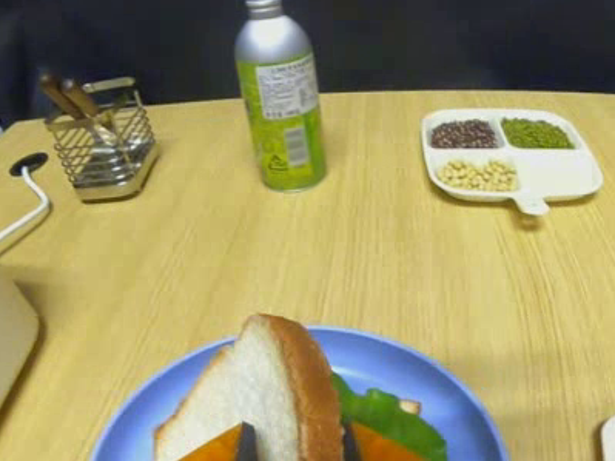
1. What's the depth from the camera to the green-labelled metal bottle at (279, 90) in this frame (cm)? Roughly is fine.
around 39 centimeters
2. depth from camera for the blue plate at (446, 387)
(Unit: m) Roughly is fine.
around 0.24 meters
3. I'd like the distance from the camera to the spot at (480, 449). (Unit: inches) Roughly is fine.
around 9 inches
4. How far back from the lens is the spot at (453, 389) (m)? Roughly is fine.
around 0.24 meters
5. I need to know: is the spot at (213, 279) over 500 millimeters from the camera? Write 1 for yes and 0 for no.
0
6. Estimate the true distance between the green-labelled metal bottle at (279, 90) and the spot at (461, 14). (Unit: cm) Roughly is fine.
around 35 centimeters
